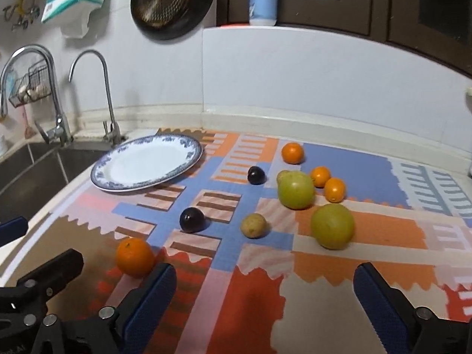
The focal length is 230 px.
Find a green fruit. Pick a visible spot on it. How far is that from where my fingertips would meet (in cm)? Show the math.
Where the fingertips would meet: at (267, 260), depth ≈ 12.9 cm
Green fruit: at (333, 225), depth ≈ 22.7 cm
Ahead = object depth - fingertip depth = 22.7 - 12.9 = 9.8 cm
Right of the fingertips ≈ 6.8 cm
Down from the fingertips ≈ -0.7 cm
Total distance = sqrt(ahead^2 + right^2 + down^2) = sqrt(9.8^2 + 6.8^2 + (-0.7)^2) = 11.9 cm
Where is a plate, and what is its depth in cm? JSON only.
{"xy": [141, 163], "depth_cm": 38.3}
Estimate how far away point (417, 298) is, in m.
0.189
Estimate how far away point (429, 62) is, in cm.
34.0
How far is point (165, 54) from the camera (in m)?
0.439
